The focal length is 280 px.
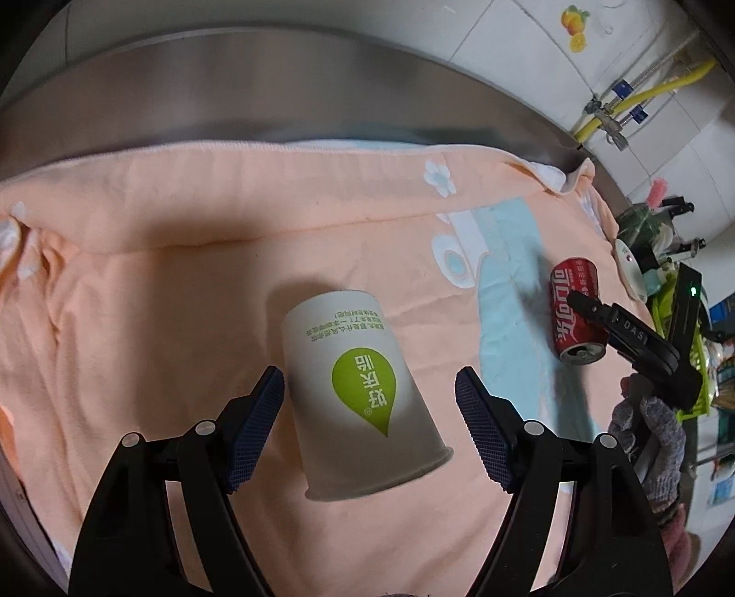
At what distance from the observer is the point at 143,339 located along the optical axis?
0.114 metres

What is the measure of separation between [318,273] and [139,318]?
0.114 metres

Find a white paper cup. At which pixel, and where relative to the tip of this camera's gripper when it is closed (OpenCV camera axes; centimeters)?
[359,395], offset (-0.4, -0.1, -3.5)

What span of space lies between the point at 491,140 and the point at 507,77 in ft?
0.322

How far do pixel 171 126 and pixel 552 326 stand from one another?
387mm

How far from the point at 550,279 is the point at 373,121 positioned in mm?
255

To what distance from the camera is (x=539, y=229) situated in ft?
1.131

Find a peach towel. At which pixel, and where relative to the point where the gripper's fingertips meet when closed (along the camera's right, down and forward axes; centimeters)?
[183,276], offset (-10.6, -4.7, 0.7)

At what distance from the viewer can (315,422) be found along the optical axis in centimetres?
9.6

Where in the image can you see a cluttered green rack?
(666, 299)

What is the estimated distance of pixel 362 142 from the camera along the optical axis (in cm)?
22.0

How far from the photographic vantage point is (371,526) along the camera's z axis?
0.124 metres

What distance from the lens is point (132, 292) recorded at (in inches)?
4.69

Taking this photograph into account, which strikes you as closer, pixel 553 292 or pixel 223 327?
pixel 223 327

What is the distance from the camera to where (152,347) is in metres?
0.116

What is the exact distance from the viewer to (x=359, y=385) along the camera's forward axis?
0.098 meters

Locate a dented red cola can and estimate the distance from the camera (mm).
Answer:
(572, 318), 223 mm

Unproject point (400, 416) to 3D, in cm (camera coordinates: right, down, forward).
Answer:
(1.1, 4.2, 9.4)

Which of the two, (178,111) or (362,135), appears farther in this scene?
(362,135)

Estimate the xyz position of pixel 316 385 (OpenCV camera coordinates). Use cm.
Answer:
(-2.0, 3.3, 10.2)

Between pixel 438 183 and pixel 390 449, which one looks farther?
pixel 438 183
